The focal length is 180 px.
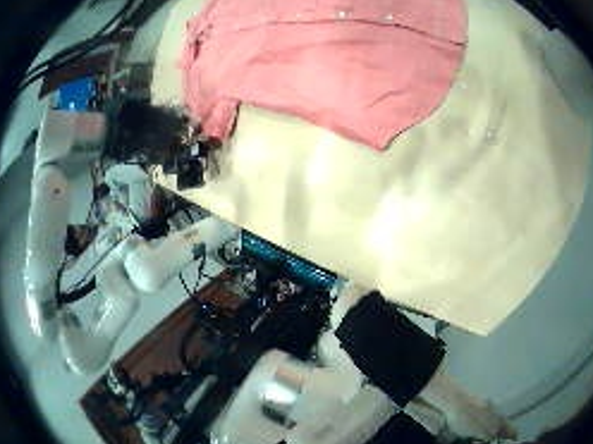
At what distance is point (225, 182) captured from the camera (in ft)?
1.435

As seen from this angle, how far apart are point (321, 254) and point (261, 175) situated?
0.211 metres

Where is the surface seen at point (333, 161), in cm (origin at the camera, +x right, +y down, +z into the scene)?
(6.1, -10.4, 29.3)

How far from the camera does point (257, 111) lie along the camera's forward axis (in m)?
0.322

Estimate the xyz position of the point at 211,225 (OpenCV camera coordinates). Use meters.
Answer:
(-0.244, 0.008, 0.494)

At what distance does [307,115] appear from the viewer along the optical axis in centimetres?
26.8

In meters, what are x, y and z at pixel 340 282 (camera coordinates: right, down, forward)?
(0.112, 0.155, 0.433)

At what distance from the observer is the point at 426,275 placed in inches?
10.96

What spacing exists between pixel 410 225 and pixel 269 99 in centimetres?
33.0

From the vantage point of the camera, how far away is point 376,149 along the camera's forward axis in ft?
0.794

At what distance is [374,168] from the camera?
26.4 cm

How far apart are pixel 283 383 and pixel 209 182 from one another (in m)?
0.486

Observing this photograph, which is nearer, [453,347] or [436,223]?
[436,223]

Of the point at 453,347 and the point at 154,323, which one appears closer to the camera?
the point at 453,347

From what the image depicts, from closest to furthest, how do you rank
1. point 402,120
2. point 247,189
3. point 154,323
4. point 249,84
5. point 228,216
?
point 402,120, point 249,84, point 247,189, point 228,216, point 154,323

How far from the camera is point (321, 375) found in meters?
0.205

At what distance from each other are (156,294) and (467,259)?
209.6 cm

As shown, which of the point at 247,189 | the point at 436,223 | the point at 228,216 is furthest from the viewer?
the point at 228,216

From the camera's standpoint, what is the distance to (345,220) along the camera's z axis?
324mm

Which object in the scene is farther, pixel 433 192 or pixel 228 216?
pixel 228 216

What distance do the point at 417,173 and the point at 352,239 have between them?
6.48 inches

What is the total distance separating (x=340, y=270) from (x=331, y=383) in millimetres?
223

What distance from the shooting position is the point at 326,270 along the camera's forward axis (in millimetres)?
450
